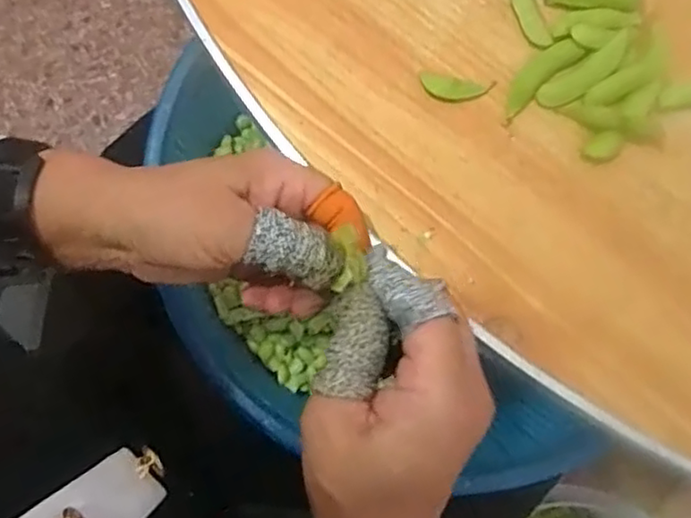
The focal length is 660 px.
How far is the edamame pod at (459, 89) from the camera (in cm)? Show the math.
Opposite edges: (419, 75), (490, 89)
Real size ≈ 3.7 cm
Size in pixels = √((490 − 419)² + (89 − 75)²) = 72 px
Distance from the camera = focal length × real size ÷ size in pixels = 660 × 3.7 ÷ 72 = 33.9 cm
